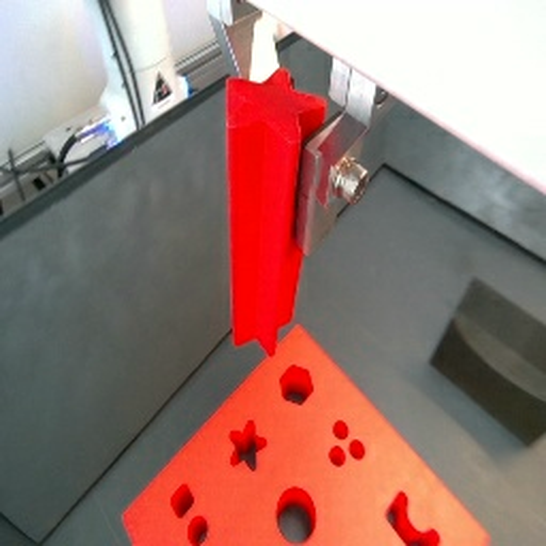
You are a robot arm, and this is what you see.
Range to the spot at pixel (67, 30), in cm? The depth is 77.1 centimetres.
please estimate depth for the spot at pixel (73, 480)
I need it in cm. It's roughly 35.0 centimetres from the lens.
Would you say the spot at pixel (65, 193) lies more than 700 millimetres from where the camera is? no
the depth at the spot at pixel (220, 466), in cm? 32.2 centimetres, roughly.
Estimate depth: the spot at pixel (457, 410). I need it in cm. About 39.1 centimetres.
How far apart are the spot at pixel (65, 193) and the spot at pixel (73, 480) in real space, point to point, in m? Somewhere around 0.229 metres.
